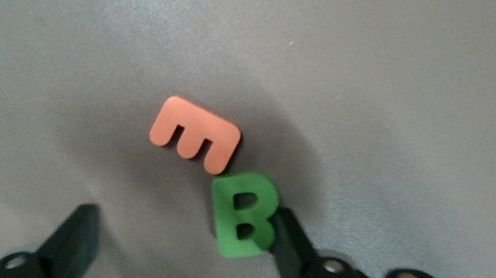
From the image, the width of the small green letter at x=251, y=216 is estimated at twenty-three millimetres.
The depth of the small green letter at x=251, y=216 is one hundred forty-two millimetres.
